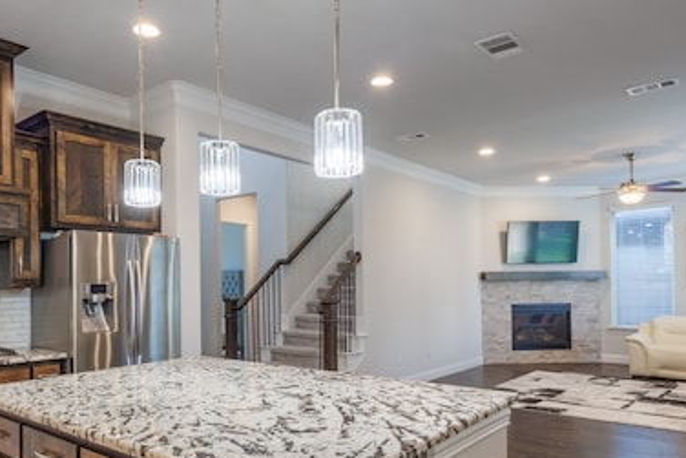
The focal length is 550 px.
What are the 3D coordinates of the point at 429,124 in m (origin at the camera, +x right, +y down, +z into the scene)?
(0.82, -0.99, 5.59)

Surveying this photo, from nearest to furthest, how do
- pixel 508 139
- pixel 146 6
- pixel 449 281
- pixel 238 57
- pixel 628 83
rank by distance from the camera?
pixel 146 6 → pixel 238 57 → pixel 628 83 → pixel 508 139 → pixel 449 281

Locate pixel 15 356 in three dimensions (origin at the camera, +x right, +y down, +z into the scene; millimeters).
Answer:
(-2074, 805, 3184)

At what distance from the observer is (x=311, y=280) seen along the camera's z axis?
7297mm

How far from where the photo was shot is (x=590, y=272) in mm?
9248

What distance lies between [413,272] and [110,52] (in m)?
4.71

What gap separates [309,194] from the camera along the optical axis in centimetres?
757

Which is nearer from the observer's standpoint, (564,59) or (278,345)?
(564,59)

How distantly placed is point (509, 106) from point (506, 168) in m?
2.91

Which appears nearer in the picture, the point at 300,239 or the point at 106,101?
the point at 106,101

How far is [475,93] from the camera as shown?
478 cm

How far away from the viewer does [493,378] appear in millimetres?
7599

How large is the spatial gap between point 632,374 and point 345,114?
7.23 meters

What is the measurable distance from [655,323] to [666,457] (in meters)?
4.35

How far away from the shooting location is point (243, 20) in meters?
3.32

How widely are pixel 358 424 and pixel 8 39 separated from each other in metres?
3.30

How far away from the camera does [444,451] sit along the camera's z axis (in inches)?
63.7

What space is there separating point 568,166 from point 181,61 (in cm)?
586

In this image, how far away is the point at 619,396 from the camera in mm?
6389

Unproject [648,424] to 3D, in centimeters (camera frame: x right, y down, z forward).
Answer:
(279, 182, 520)

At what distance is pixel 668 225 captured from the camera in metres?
8.95

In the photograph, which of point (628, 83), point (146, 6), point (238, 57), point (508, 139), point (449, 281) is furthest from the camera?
point (449, 281)

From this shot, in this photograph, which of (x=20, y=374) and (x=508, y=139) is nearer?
(x=20, y=374)
